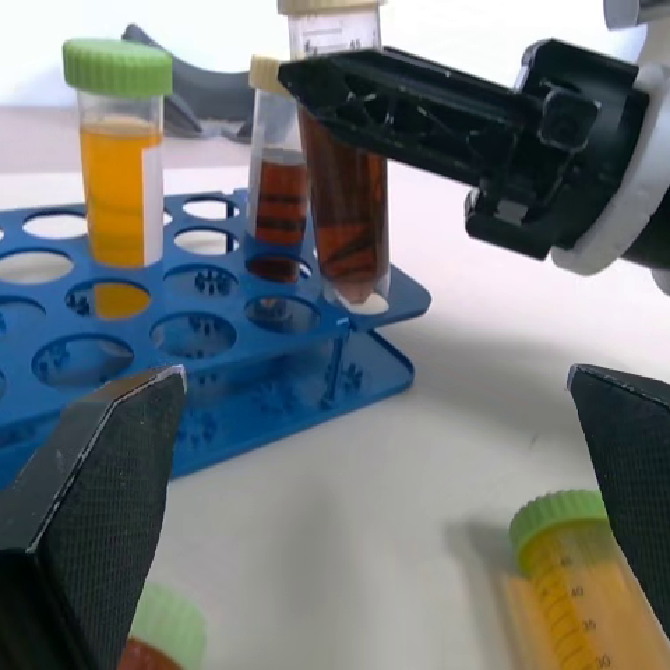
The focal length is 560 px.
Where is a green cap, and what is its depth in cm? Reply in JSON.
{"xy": [119, 69], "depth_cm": 16.6}
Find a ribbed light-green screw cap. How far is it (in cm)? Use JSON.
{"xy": [561, 508], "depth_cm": 16.4}
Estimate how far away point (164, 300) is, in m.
0.19
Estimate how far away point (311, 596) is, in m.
0.15
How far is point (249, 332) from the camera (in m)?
0.18
